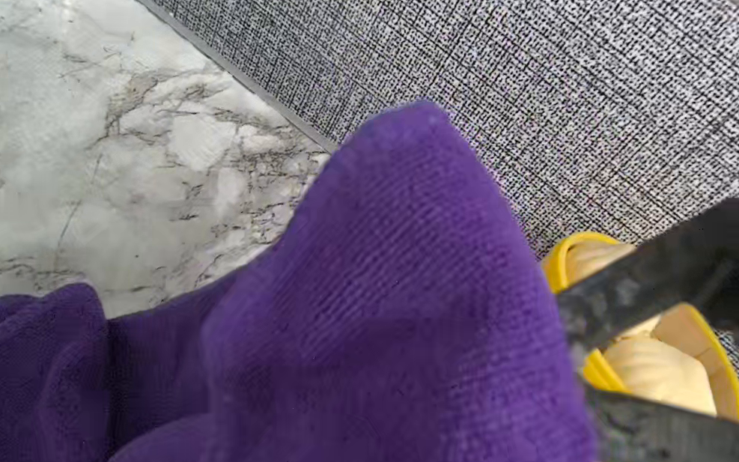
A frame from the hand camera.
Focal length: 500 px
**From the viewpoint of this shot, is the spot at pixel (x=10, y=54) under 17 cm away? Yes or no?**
no

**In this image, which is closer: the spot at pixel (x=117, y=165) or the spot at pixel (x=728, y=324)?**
spot at pixel (x=728, y=324)

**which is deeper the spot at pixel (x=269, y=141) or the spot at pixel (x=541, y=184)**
spot at pixel (x=541, y=184)

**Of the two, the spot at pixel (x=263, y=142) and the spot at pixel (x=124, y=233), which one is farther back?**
spot at pixel (x=263, y=142)

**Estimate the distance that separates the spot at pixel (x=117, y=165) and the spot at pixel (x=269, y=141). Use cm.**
10.5

